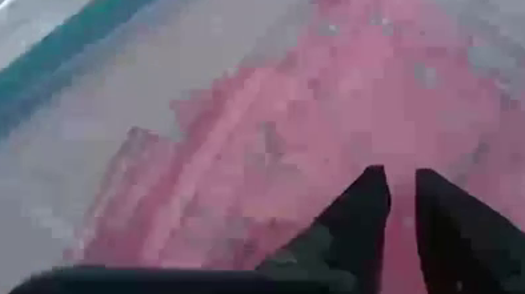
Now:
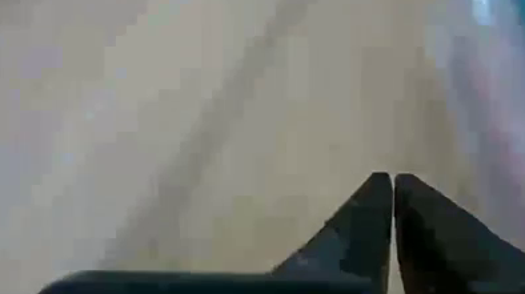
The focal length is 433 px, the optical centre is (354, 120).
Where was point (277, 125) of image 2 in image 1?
out of view
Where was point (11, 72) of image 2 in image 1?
out of view
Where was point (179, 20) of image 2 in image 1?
out of view
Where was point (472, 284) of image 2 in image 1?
on the gripper
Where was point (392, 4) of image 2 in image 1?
out of view
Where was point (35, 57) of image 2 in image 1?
out of view
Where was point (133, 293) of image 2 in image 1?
on the gripper
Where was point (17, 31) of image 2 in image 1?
out of view
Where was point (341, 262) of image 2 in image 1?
on the gripper
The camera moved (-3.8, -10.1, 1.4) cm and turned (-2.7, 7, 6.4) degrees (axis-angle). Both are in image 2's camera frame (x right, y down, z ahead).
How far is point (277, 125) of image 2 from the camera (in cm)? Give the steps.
Match in image 1: out of view, so can't triangulate
Depth ≈ 18.6 cm
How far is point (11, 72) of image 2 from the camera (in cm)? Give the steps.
Match in image 1: out of view, so can't triangulate
Depth ≈ 17.1 cm
